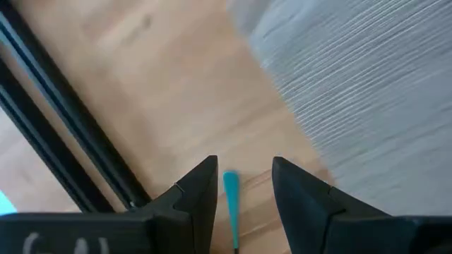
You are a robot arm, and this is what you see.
Tell me how the hand must move, in its own frame, to be at the teal utensil located at (231, 180). I need it in cm. Roughly is fine. Digits only. Use signs: + is right and up and forward.
-1, -8, 12
